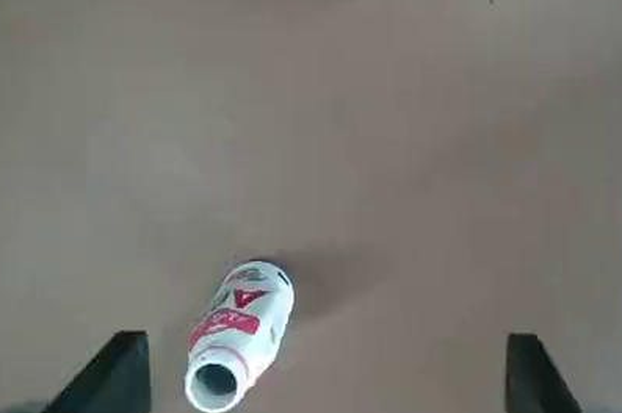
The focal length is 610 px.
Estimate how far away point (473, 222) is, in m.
0.577
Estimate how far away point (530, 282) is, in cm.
58.2
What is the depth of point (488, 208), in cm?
57.6
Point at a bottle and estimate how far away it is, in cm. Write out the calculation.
Position in the image: (237, 330)
Edges: (203, 318), (275, 358)
Size in pixels = √((275 − 203)² + (358 − 318)²) = 82 px
Physical size ≈ 6.1 cm
Depth = focal length × physical size ÷ size in pixels = 610 × 6.1 ÷ 82 = 45.4 cm
